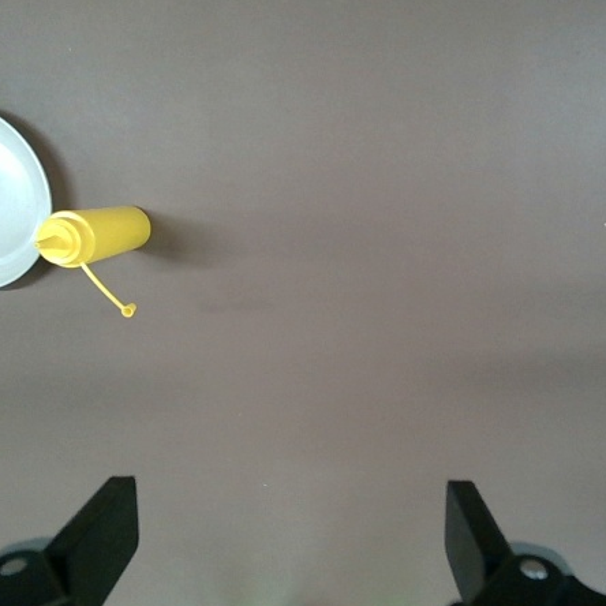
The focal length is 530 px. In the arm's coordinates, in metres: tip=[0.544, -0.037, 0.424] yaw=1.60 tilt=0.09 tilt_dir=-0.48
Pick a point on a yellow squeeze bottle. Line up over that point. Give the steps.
Yellow squeeze bottle: at (74, 239)
Where the gripper would land: (335, 277)
Offset right in the image ≈ -0.205 m
Offset up in the image ≈ 0.058 m
Image right, in the arm's axes = (cos(yaw), sin(yaw)) = (cos(1.60), sin(1.60)) = (-0.029, 1.000)
Image up, in the arm's axes = (-sin(yaw), cos(yaw)) = (-1.000, -0.029)
Move = offset right × image right + offset up × image up = -0.205 × (-0.029, 1.000) + 0.058 × (-1.000, -0.029) = (-0.052, -0.207) m
Goal = tip + move = (0.544, -0.037) + (-0.052, -0.207) = (0.492, -0.244) m
Length of the move = √((-0.052)² + (-0.207)²) = 0.213 m
Lined up already (within 0.02 m)? 0.213 ≥ 0.02, so no
